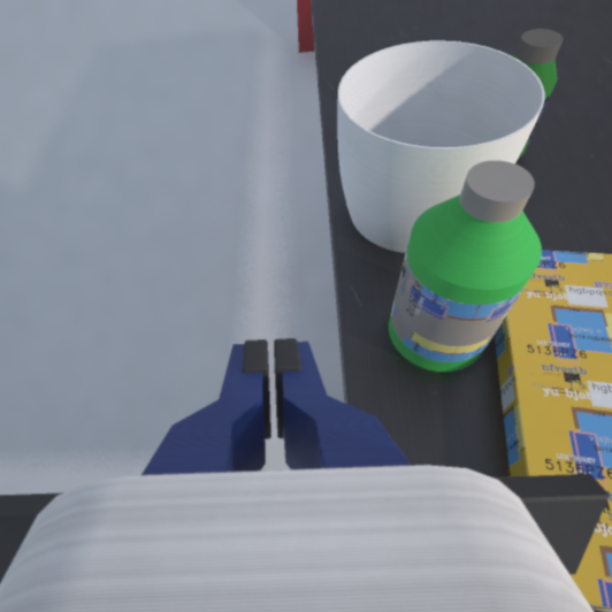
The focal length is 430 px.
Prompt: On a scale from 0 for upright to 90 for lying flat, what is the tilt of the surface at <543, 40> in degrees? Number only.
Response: 89

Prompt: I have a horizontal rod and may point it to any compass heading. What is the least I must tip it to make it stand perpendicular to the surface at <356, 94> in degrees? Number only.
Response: 2

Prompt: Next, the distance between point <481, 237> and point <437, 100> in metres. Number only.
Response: 0.215

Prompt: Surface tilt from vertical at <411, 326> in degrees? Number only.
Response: 0

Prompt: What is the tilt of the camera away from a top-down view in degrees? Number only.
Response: 35

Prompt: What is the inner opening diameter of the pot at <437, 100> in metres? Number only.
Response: 0.133

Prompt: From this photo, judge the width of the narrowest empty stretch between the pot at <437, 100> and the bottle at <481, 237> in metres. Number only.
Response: 0.027

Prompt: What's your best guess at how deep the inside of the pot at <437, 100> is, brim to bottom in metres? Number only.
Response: 0.107

